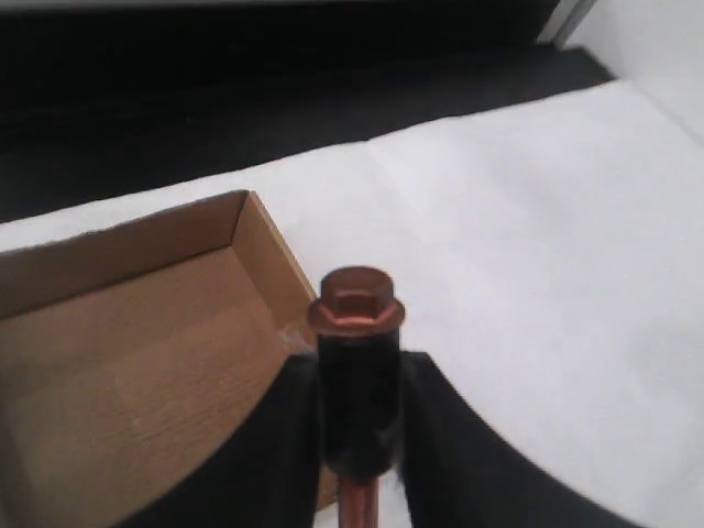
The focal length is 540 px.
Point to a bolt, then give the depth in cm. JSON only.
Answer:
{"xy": [354, 303], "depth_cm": 10.0}

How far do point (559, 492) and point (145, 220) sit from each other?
8.53 inches

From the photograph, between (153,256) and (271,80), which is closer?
(153,256)

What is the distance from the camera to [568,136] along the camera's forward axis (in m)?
0.44

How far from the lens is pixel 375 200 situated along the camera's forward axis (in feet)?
1.14

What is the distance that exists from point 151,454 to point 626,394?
26.3 cm

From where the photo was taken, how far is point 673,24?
516 millimetres

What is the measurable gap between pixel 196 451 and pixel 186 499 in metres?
0.19

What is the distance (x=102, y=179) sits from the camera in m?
0.29

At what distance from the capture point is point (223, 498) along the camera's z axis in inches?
2.63

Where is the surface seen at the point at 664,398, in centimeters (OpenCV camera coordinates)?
(18.8, 9.5, 33.0)

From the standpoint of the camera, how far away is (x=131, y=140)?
31.6cm

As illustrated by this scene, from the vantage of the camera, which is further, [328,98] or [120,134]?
[328,98]

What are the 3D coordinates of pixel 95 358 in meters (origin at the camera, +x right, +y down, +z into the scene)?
(-0.115, 0.052, 0.244)

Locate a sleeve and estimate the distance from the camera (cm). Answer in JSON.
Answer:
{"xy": [354, 352], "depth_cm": 10.0}

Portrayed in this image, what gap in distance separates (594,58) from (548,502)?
1.802 feet

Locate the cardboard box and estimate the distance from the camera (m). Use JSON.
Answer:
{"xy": [166, 248], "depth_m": 0.268}

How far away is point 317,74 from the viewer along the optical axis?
1.296 feet

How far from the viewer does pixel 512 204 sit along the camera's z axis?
0.38 metres

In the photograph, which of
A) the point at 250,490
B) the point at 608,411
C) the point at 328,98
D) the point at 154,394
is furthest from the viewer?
the point at 328,98
